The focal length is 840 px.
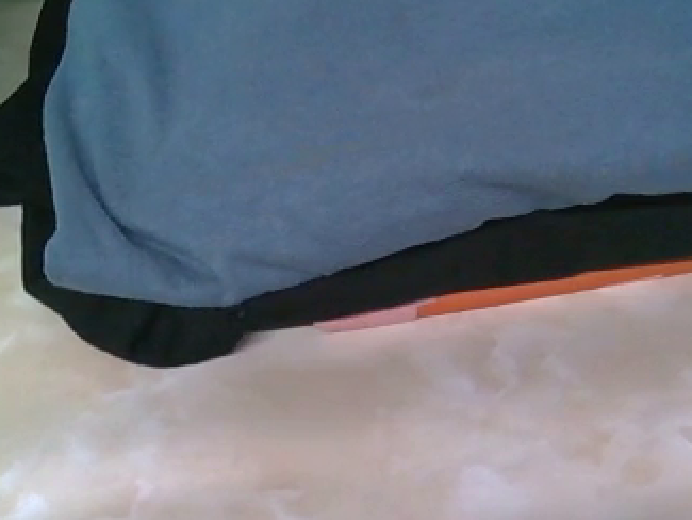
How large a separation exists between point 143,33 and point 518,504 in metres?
0.182

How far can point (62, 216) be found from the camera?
0.233 metres

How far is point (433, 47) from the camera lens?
0.805 ft

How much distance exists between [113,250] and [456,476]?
0.352 feet

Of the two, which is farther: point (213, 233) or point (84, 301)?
point (84, 301)

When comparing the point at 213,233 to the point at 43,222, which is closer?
the point at 213,233

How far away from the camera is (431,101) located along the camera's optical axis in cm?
23.1

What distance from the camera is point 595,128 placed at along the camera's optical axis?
8.62 inches

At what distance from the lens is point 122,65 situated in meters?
0.264

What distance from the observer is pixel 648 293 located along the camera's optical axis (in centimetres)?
26.2

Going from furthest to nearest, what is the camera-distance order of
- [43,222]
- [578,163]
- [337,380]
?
[43,222]
[337,380]
[578,163]

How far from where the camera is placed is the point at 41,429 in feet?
0.752

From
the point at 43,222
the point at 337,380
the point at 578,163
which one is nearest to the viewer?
the point at 578,163

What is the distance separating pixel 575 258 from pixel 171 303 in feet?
0.381

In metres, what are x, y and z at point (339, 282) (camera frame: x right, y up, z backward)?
(-0.001, -0.006, -0.235)

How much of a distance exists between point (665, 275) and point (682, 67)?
0.072m

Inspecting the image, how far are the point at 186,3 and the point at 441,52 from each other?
8.7 centimetres

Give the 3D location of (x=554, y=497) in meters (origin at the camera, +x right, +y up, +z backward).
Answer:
(0.053, -0.060, -0.206)

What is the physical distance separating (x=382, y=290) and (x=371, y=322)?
1.7 cm

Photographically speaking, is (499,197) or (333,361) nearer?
(499,197)

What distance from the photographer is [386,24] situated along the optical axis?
256mm

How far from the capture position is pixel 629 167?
213 mm

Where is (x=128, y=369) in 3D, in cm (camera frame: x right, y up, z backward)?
(-6.2, -3.2, -24.4)
